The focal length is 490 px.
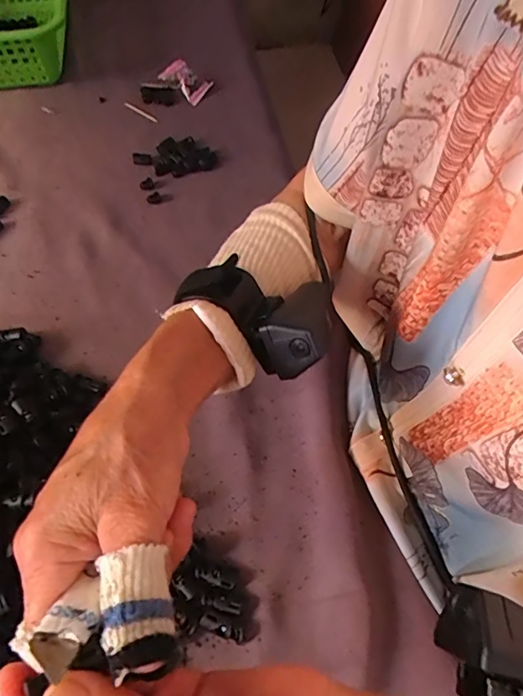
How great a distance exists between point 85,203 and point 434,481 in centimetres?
42.9

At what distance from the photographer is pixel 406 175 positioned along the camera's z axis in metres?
0.275

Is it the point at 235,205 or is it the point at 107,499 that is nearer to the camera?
the point at 107,499

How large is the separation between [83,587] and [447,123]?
268 mm

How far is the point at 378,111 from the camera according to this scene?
10.14 inches

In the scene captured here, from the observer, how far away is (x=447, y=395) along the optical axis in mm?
292

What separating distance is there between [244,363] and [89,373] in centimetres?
18.1

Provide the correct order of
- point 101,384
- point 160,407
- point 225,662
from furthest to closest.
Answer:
1. point 101,384
2. point 225,662
3. point 160,407

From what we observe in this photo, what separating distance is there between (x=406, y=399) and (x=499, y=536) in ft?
0.321

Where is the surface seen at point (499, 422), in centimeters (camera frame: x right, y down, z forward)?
(12.3, 3.9, 25.6)

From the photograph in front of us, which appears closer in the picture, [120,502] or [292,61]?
[120,502]

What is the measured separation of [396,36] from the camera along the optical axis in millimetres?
236

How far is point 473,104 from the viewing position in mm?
214

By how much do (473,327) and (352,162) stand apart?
119 mm

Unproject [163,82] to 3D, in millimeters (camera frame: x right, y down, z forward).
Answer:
(-128, -349, 636)

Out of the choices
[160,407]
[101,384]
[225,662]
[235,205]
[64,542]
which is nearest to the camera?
[64,542]

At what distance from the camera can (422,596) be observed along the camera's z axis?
1.024ft

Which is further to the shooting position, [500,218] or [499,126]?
[500,218]

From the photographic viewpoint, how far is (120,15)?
2.539 feet

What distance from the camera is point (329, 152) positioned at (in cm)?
30.0

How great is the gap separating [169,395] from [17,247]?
0.341 metres

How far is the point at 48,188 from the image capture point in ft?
1.735

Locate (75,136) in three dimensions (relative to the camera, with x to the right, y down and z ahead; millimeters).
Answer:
(-225, -257, 584)
